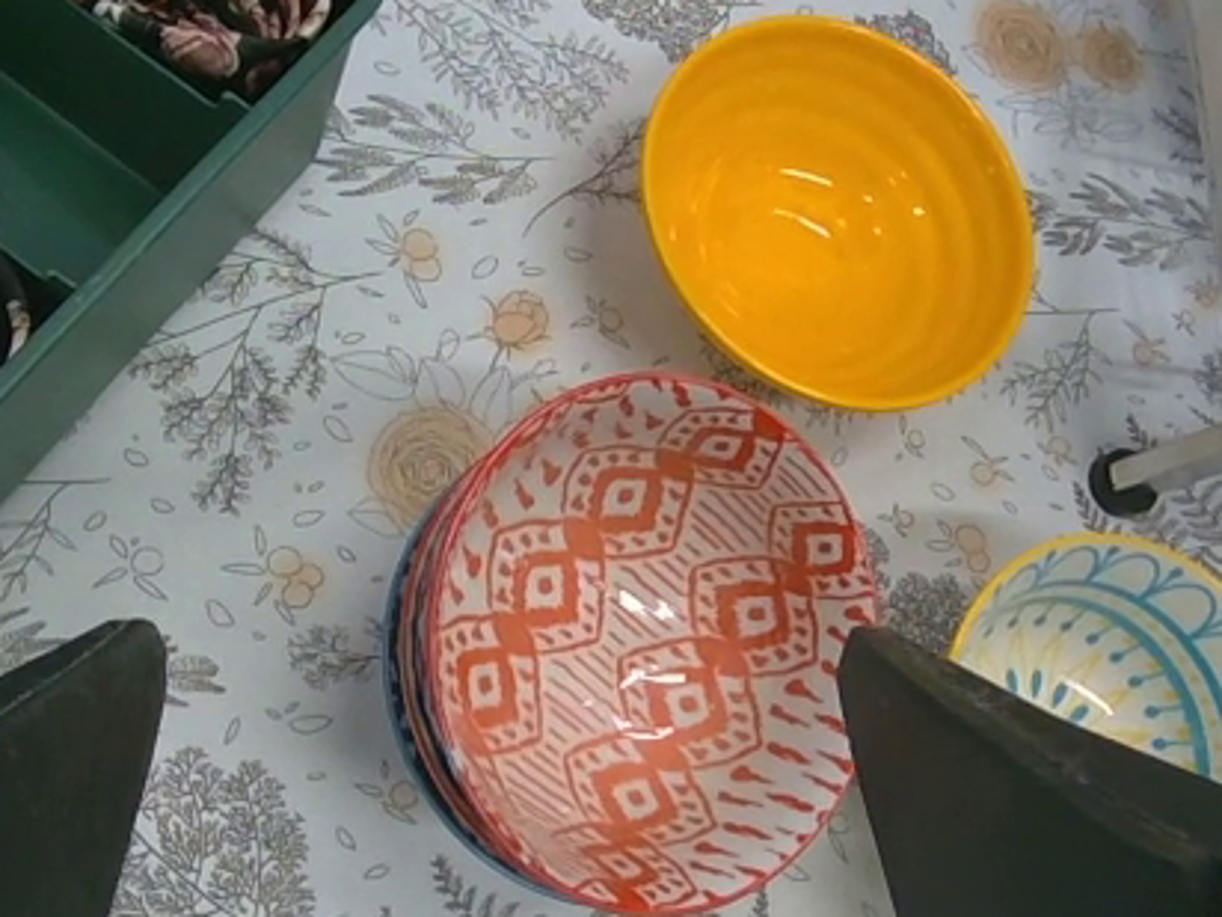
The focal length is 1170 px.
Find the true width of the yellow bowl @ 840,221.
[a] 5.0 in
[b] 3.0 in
a
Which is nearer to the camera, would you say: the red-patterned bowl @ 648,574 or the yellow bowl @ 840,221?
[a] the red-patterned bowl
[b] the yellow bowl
a
